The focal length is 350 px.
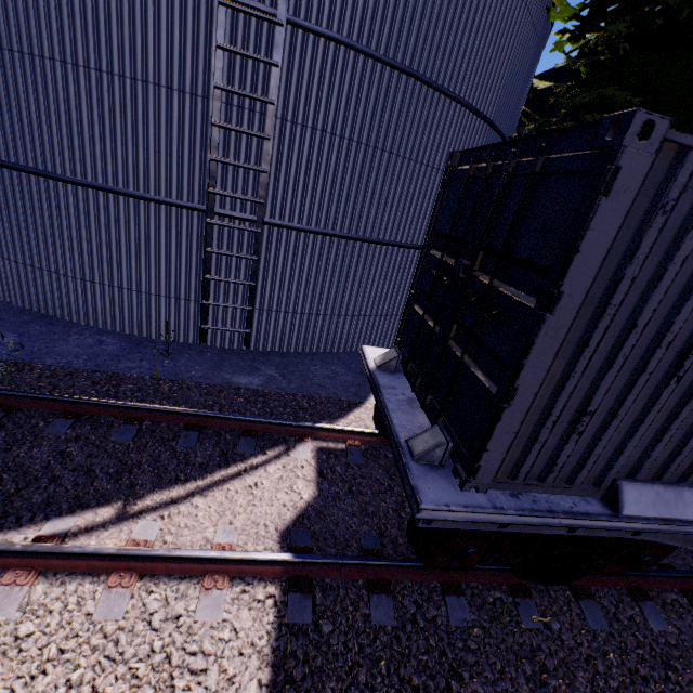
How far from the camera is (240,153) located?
614cm

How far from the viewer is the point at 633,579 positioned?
404cm

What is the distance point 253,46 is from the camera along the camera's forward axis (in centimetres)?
555

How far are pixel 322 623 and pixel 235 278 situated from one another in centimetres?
590

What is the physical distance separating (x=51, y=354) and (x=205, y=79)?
5344 mm

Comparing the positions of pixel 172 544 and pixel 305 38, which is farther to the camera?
pixel 305 38

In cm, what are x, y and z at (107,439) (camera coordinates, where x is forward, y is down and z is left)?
(441, 118, 304)

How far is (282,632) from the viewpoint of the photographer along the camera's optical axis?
2.95 metres

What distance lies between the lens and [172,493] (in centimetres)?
391

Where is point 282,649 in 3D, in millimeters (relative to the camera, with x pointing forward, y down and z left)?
(2859, 2497, 532)

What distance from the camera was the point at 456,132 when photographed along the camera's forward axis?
305 inches

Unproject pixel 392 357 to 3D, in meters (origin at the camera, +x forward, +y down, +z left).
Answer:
(4.52, 0.15, -0.60)

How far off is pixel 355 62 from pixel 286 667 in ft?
27.1

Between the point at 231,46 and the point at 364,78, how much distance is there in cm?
227

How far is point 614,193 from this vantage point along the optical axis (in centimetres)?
193

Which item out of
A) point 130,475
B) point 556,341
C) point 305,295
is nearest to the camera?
point 556,341

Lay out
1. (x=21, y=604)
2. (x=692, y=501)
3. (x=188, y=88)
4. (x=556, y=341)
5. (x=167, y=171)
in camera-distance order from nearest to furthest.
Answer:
(x=556, y=341)
(x=21, y=604)
(x=692, y=501)
(x=188, y=88)
(x=167, y=171)

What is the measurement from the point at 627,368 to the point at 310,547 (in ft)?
10.8

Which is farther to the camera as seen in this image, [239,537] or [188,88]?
[188,88]

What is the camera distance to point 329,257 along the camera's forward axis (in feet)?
24.6

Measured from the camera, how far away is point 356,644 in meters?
3.00

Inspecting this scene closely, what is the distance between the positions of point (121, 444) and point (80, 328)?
4072mm

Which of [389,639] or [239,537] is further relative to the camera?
[239,537]
